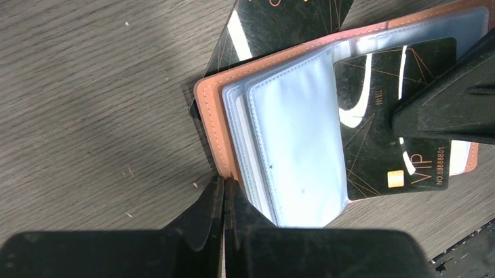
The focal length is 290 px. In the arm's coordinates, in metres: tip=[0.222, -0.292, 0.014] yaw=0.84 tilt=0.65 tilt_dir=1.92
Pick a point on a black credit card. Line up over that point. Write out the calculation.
Black credit card: pixel (284, 15)
Spot straight below the gripper: (219, 182)
Error right in the image: about 0.031 m
Error up in the image: about 0.080 m
Image right, in the arm's axes = (cos(yaw), sin(yaw)) = (cos(0.84), sin(0.84)) = (0.667, 0.745)
Image up, in the arm's axes = (-sin(yaw), cos(yaw)) = (-0.745, 0.667)
Move = error right * image right + error up * image up = 0.031 * (0.667, 0.745) + 0.080 * (-0.745, 0.667) = (-0.039, 0.076) m
Target = tip + move = (0.222, -0.292) + (-0.039, 0.076) = (0.183, -0.216) m
Length of the move = sqrt((-0.039)^2 + 0.076^2) = 0.085 m
Already lined up (within 0.02 m)? 0.085 >= 0.02, so no
